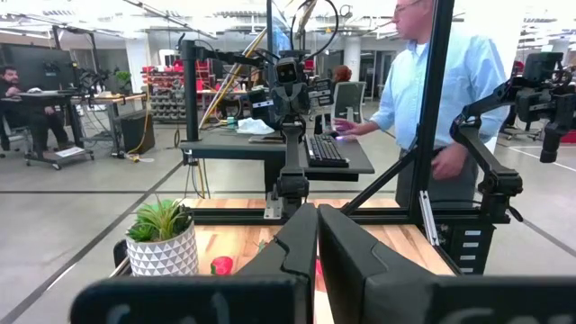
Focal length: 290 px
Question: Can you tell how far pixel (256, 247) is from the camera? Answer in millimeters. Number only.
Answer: 766

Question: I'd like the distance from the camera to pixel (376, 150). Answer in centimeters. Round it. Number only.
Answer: 414

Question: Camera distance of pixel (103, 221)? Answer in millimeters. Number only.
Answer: 2620

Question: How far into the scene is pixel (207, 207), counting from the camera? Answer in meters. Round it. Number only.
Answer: 0.95

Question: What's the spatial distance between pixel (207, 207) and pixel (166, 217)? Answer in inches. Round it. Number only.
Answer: 15

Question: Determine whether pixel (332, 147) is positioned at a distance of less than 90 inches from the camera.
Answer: Yes.

